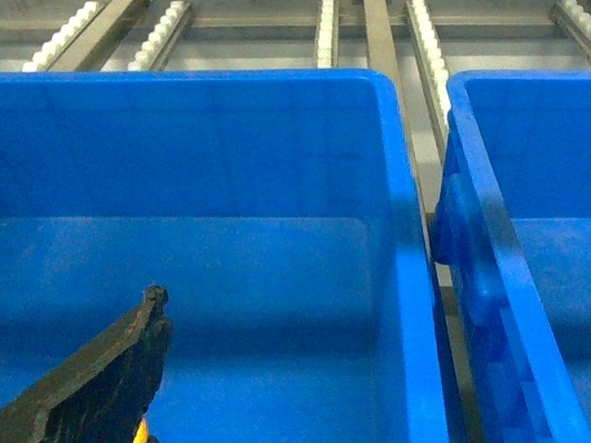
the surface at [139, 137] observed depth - 45.5 centimeters
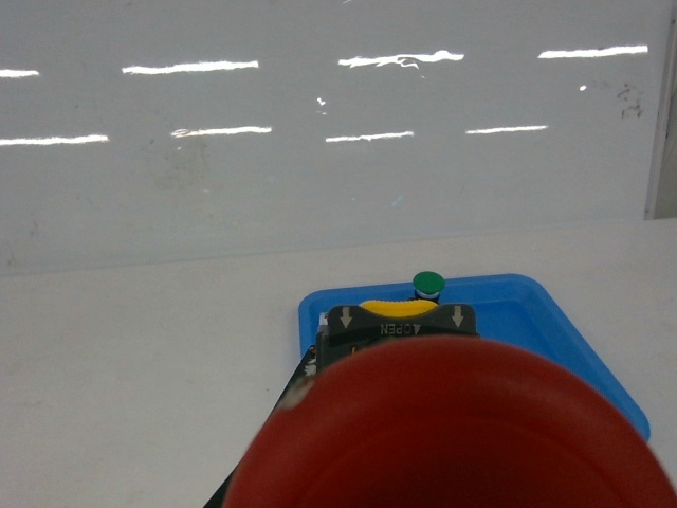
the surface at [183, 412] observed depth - 45.7 centimeters
